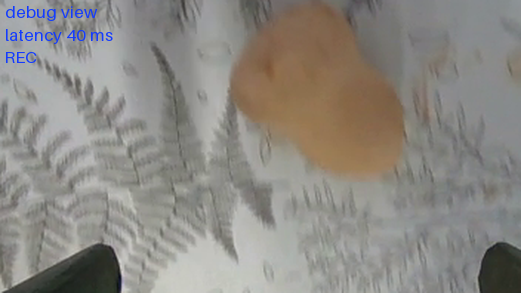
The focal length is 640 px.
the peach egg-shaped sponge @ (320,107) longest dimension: 0.05 meters
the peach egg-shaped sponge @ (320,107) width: 0.03 meters
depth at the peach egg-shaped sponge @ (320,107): 0.17 meters
